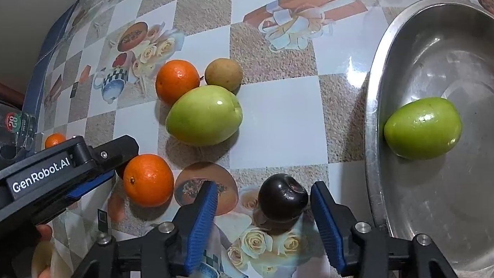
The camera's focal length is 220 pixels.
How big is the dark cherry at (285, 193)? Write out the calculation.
Actual size: about 2.7 cm
Endpoints: (264, 215), (297, 182)
Size in pixels = sqrt((297 - 264)^2 + (215 - 182)^2) = 47 px
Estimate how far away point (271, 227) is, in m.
0.135
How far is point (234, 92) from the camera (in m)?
0.162
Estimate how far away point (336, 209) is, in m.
0.087
